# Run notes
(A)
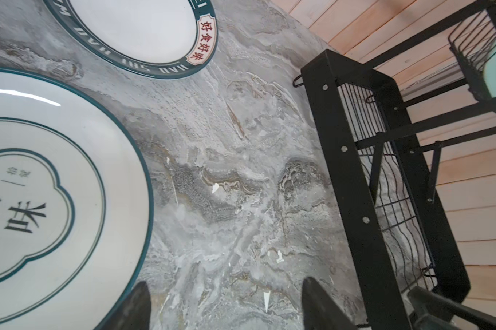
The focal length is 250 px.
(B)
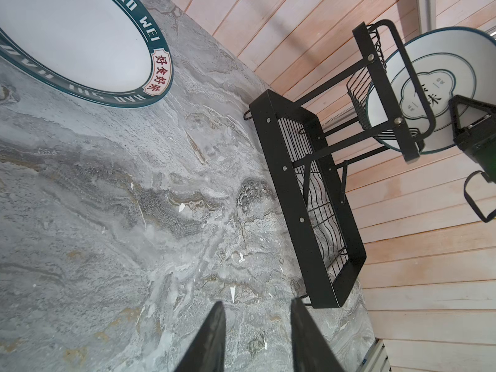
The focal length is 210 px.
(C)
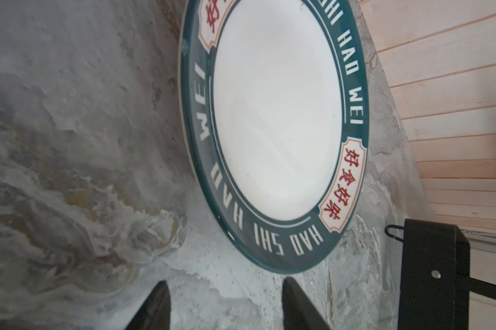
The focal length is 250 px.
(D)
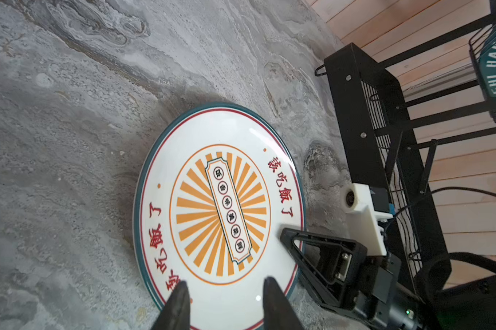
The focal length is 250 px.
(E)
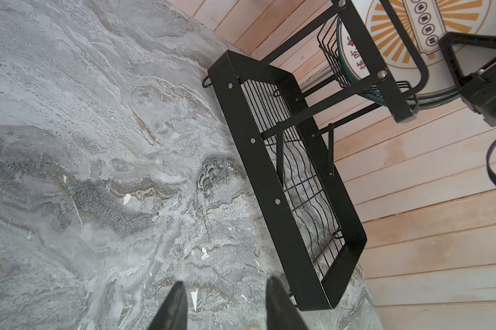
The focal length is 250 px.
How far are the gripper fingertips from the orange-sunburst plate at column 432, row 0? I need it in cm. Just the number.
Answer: 40.2
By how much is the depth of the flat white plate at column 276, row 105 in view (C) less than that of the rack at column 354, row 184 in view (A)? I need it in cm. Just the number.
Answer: 17.4
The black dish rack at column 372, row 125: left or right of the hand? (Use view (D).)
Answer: right
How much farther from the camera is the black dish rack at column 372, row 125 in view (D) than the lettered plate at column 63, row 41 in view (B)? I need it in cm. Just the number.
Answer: 15.1
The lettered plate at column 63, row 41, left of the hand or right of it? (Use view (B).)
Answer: left
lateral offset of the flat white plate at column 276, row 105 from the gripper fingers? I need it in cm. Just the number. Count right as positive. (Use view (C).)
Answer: +3.6
